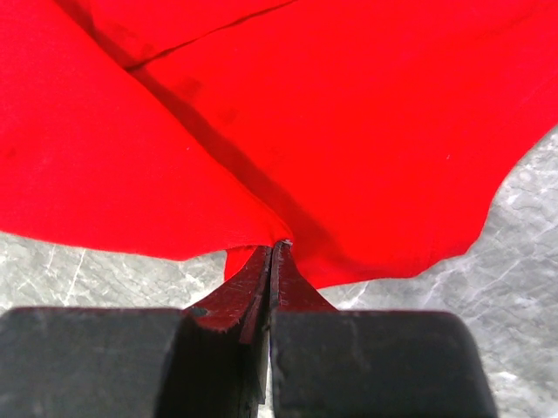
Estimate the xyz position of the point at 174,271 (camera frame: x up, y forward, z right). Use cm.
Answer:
(-4.1, 22.0, -7.1)

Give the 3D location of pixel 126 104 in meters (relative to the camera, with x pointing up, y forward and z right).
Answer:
(0.058, 0.194, -0.090)

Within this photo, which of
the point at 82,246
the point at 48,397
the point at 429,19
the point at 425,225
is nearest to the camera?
the point at 48,397

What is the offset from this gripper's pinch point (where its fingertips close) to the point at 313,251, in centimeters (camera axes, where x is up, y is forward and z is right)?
(-0.5, 3.5, 2.0)

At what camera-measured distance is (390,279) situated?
18.6 centimetres

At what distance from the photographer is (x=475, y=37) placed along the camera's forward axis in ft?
0.478

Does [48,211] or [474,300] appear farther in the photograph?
[48,211]

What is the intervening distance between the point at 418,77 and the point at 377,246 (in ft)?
0.273

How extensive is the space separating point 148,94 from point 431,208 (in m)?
0.163

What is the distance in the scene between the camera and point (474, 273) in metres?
0.174

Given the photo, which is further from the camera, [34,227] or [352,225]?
[34,227]

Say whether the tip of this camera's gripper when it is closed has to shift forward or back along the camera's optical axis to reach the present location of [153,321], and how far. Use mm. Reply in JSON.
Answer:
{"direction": "back", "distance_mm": 116}

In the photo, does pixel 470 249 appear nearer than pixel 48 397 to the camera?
No

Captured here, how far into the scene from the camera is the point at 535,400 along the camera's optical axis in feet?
0.599

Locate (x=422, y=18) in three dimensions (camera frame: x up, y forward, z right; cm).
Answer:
(8.3, 14.9, 6.0)

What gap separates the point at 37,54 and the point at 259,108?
0.132 meters

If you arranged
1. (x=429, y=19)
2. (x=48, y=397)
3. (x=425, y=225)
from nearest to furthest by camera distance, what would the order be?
1. (x=48, y=397)
2. (x=429, y=19)
3. (x=425, y=225)

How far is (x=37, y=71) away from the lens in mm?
194

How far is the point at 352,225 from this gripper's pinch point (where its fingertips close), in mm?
50

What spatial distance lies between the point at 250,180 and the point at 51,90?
0.128m

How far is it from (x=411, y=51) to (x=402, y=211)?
0.074m

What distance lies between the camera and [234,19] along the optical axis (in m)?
0.167

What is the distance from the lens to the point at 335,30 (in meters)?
0.159

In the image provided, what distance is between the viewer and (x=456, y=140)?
0.157m

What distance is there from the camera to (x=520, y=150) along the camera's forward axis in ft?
0.504

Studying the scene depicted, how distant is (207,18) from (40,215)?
16.3cm

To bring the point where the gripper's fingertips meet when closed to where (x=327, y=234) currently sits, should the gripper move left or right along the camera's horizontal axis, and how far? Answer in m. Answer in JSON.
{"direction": "right", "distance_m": 0.027}
